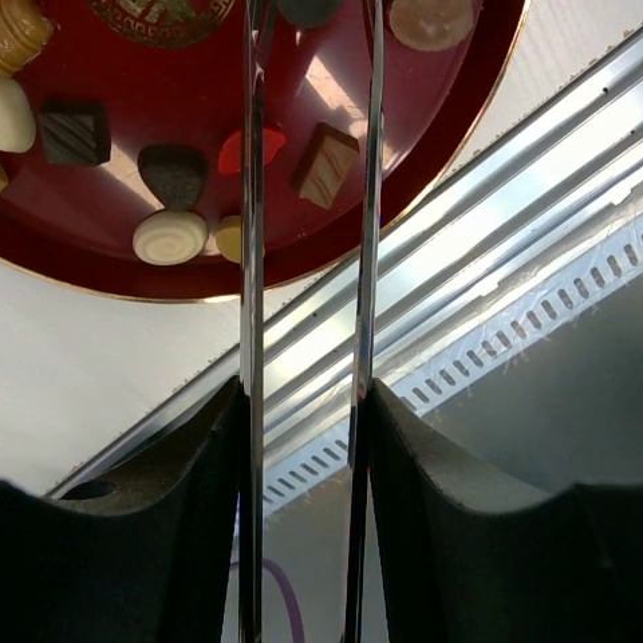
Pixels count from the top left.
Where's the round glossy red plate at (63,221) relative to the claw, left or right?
left
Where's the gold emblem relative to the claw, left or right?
left
